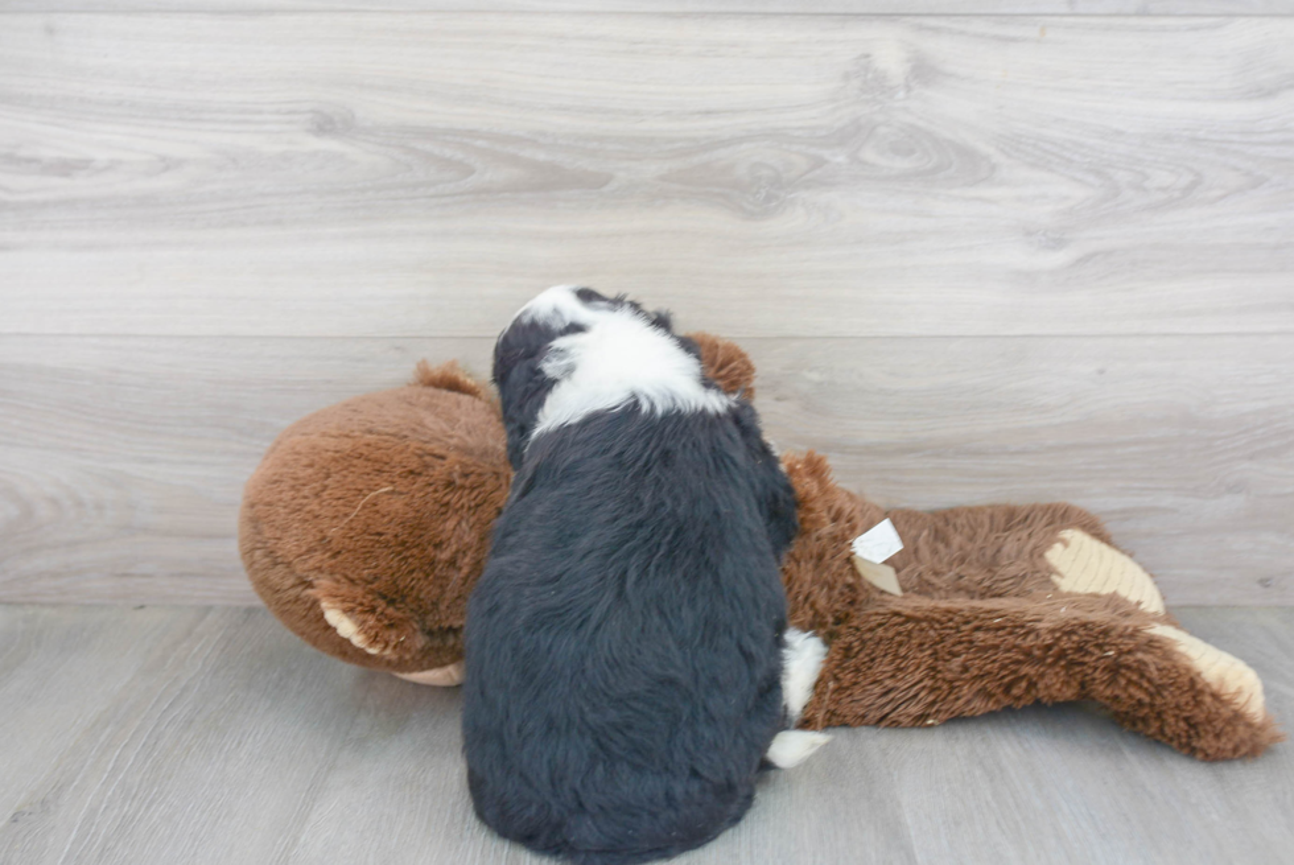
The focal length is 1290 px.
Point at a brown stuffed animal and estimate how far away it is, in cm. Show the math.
Pixel: (890, 651)
Edges: (248, 493), (1255, 675)
Apparent span = sqrt((1255 - 248)^2 + (675 - 493)^2) = 1023 px
True span: about 52.3 cm
Depth = focal length * true span / apparent span = 1290 * 52.3 / 1023 = 66.0 cm
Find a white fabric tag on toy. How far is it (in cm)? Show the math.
Pixel: (877, 555)
Edges: (876, 524), (882, 590)
Apparent span = sqrt((882 - 876)^2 + (590 - 524)^2) = 66 px
True span: about 3.5 cm
Depth = focal length * true span / apparent span = 1290 * 3.5 / 66 = 68.4 cm
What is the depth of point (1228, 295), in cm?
74.7
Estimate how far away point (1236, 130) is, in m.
0.724
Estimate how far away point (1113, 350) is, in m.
0.756
